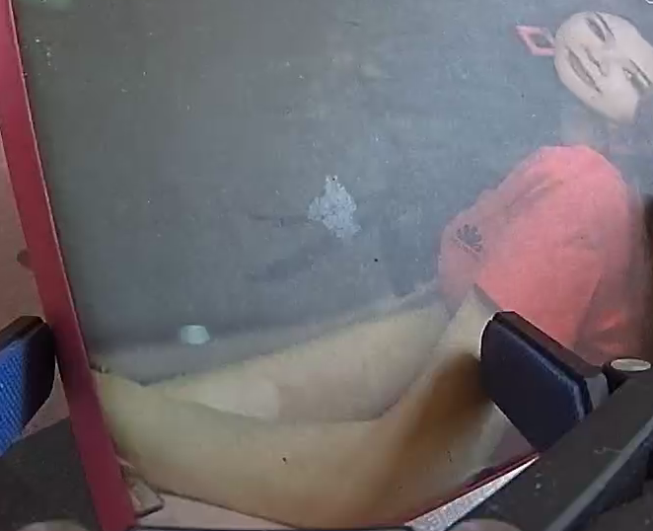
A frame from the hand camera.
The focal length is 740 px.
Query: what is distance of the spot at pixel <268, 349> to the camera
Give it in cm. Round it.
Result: 13 centimeters
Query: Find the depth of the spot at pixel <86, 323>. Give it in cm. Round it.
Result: 12 centimeters
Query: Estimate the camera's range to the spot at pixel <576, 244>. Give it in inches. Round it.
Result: 7 inches
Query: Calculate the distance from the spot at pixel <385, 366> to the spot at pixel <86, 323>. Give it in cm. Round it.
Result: 6 centimeters
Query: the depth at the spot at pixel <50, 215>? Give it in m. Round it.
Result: 0.13 meters
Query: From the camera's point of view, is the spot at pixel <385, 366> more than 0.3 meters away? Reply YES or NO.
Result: NO
